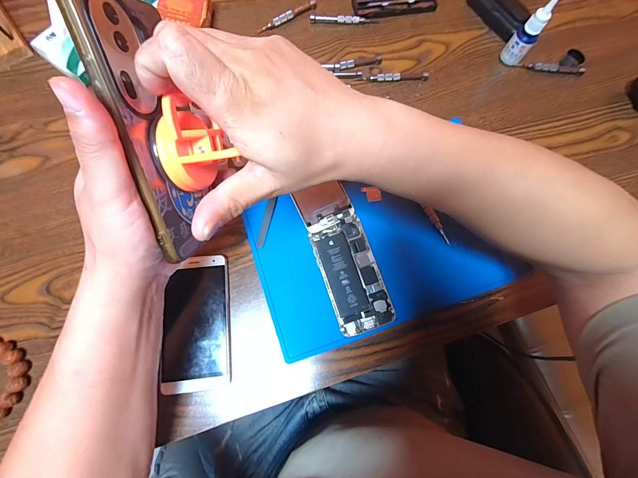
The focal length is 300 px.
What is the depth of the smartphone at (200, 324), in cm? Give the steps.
Edge pixels: (190, 257), (195, 392)
Actual size across the view ~ 14.9 cm
Size in the image = sqrt((195 - 190)**2 + (392 - 257)**2) = 135 px
Depth = focal length * actual size / size in the image = 300 * 14.9 / 135 = 33.1 cm
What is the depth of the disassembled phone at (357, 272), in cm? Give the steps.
Edge pixels: (327, 216), (371, 330)
Actual size across the view ~ 14.3 cm
Size in the image = sqrt((371 - 327)**2 + (330 - 216)**2) = 122 px
Depth = focal length * actual size / size in the image = 300 * 14.3 / 122 = 35.2 cm
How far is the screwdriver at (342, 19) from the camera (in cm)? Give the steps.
Edge pixels: (309, 18), (377, 21)
Actual size across the view ~ 10.3 cm
Size in the image = sqrt((377 - 309)**2 + (21 - 18)**2) = 68 px
Depth = focal length * actual size / size in the image = 300 * 10.3 / 68 = 45.4 cm
